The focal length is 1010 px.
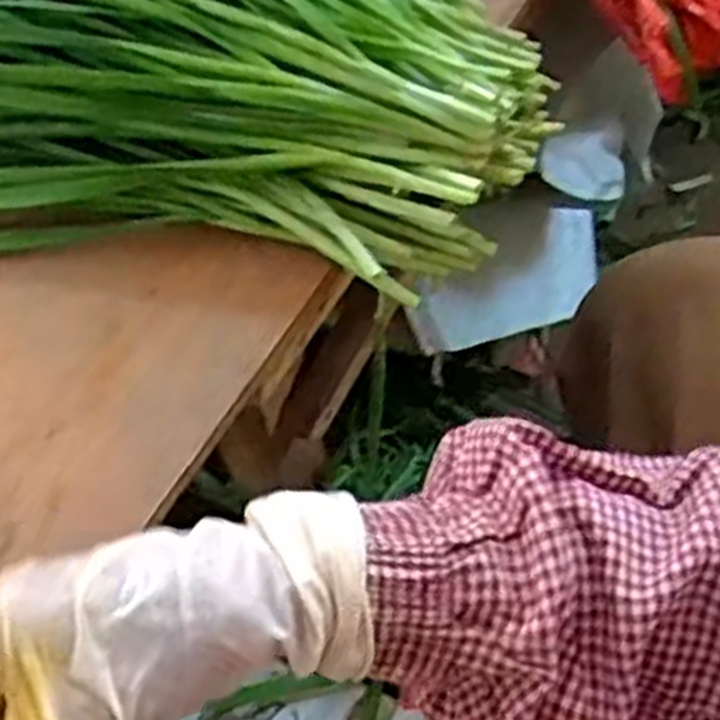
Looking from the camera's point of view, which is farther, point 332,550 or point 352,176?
point 352,176

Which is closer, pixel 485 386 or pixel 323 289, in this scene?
pixel 323 289

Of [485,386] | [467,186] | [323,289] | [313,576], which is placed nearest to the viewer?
[313,576]

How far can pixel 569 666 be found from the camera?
11.98 inches

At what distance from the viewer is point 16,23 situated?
1.554 feet

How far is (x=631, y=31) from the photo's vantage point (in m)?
0.521

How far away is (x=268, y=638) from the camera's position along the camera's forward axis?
0.277m

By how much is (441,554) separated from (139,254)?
9.64 inches

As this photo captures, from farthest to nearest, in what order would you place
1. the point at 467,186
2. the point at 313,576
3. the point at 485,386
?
the point at 485,386 > the point at 467,186 > the point at 313,576

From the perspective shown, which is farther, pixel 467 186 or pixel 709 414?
pixel 709 414

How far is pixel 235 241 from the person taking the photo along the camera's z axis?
1.539 feet

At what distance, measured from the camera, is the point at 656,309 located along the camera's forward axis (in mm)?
494

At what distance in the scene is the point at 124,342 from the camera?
0.455m

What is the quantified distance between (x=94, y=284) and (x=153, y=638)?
0.775 feet

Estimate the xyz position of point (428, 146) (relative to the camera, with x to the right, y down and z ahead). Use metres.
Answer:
(0.029, -0.090, 0.433)

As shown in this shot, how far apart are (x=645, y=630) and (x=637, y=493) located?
5.0cm

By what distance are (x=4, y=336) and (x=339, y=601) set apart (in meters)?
0.246

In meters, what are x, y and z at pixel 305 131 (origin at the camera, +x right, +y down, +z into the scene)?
(-0.024, -0.099, 0.444)

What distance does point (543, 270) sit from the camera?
83.3cm

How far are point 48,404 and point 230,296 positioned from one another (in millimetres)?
94

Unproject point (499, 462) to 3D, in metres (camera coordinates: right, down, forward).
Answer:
(0.043, 0.032, 0.318)

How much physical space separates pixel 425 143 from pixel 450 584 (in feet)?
0.689

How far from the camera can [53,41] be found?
470 mm
